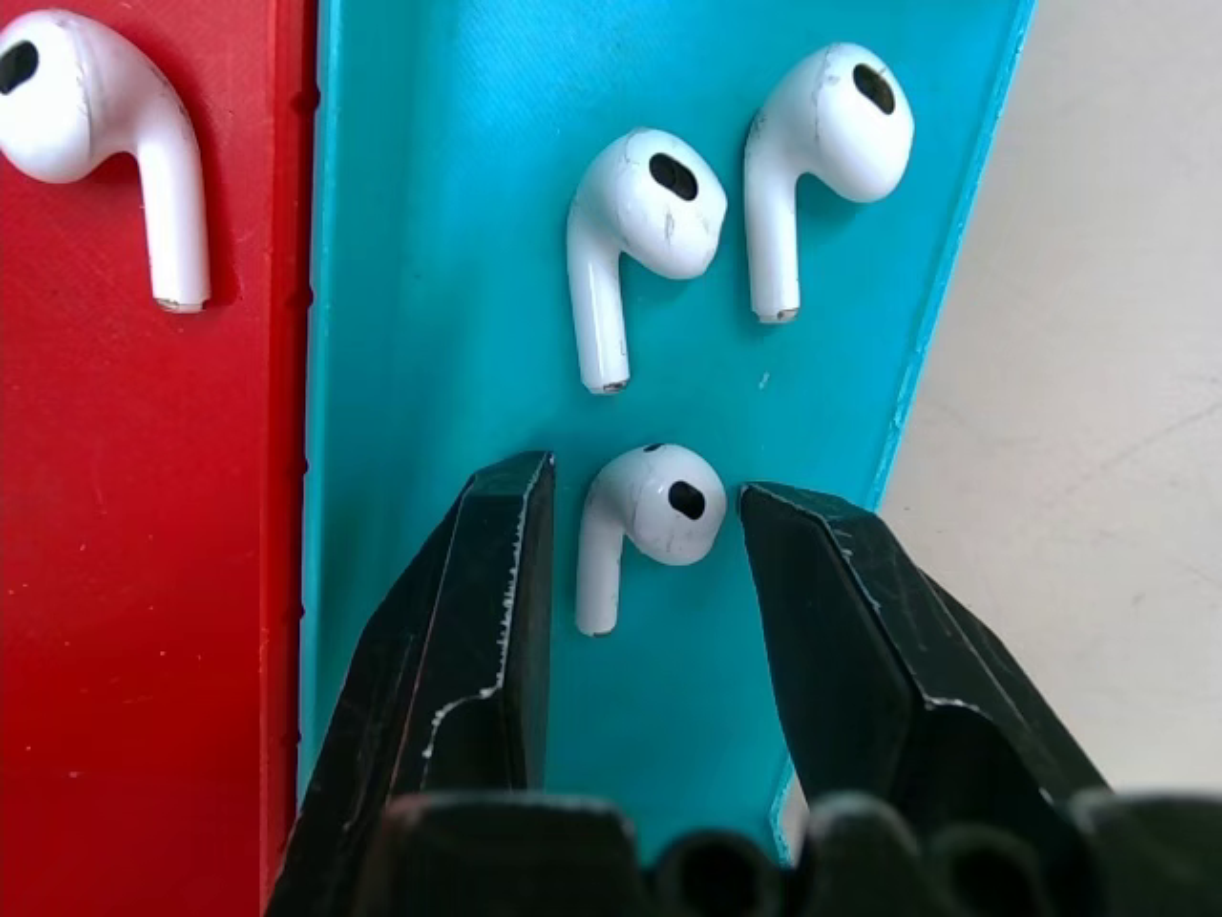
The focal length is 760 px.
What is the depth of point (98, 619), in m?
0.105
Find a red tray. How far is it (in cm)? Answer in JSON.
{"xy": [149, 444], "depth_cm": 9.6}
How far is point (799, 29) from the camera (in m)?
0.087
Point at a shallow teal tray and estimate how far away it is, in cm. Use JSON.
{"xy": [468, 109], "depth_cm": 8.7}
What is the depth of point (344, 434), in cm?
8.9
